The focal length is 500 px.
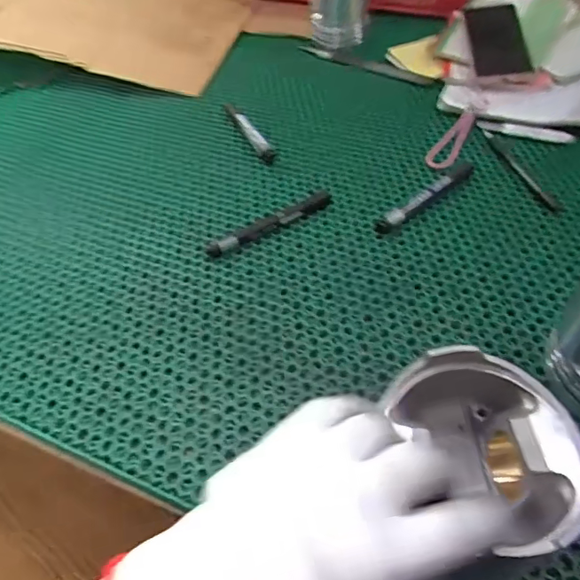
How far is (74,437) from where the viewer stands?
0.382 meters

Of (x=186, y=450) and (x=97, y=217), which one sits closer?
(x=186, y=450)

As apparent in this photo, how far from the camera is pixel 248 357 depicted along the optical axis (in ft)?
1.380

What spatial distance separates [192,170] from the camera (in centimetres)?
58.7

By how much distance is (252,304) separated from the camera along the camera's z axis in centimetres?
45.5

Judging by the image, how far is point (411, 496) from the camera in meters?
0.195

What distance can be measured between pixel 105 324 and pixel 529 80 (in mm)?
563

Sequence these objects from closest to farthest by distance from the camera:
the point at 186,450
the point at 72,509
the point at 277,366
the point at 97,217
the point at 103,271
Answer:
the point at 186,450 < the point at 277,366 < the point at 103,271 < the point at 97,217 < the point at 72,509

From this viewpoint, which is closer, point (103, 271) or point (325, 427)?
point (325, 427)

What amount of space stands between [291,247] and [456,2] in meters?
0.560

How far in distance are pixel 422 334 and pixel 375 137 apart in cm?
29.1

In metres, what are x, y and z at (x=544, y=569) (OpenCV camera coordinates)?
(0.159, 0.174, 0.310)

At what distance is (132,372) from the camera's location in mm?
419

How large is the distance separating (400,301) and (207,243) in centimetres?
20.2

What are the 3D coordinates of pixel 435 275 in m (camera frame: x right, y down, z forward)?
(0.136, -0.014, 0.463)

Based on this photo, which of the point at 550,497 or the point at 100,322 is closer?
the point at 550,497

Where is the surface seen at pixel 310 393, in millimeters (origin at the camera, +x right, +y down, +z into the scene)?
(17, 83, 398)

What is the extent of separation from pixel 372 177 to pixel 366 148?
0.180 feet

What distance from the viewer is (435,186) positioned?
525mm

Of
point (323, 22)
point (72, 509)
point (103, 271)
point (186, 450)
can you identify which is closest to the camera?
point (186, 450)

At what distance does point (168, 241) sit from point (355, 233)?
0.192 metres

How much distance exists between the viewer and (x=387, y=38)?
766mm

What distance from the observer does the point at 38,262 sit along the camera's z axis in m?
0.504
